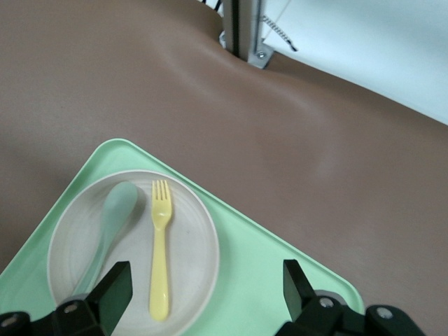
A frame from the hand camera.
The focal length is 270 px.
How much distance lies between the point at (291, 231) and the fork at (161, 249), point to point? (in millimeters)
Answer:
156
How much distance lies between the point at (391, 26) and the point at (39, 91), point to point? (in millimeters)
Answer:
514
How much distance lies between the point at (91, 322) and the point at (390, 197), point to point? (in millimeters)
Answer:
347
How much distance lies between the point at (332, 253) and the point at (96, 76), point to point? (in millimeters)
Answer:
400
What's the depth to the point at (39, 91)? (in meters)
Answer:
0.391
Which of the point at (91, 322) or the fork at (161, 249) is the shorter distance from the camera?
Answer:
point at (91, 322)
